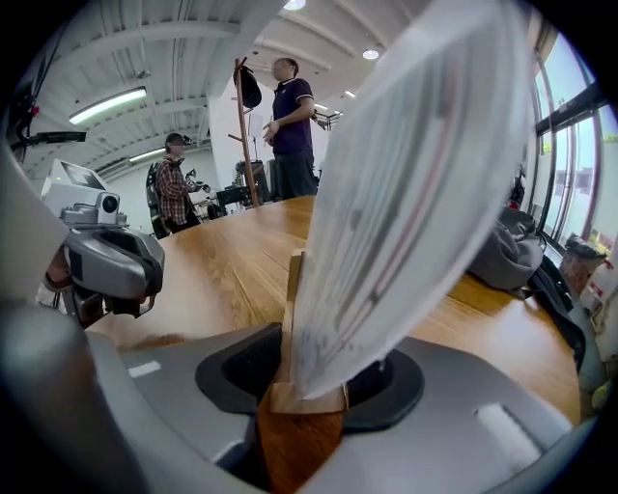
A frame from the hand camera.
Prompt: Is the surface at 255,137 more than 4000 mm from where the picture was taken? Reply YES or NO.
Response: NO.

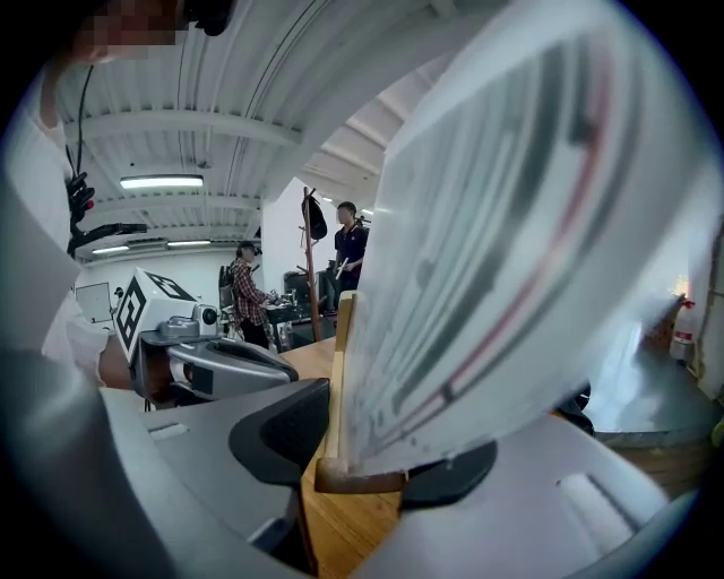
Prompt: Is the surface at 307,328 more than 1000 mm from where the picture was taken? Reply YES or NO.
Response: YES.

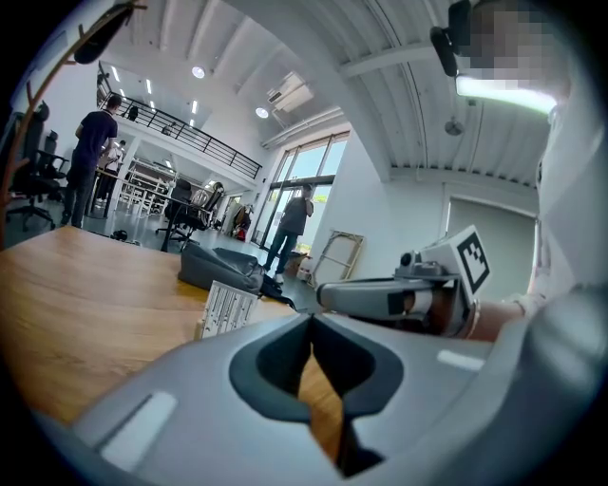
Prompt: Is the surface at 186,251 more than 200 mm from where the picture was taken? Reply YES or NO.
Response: YES.

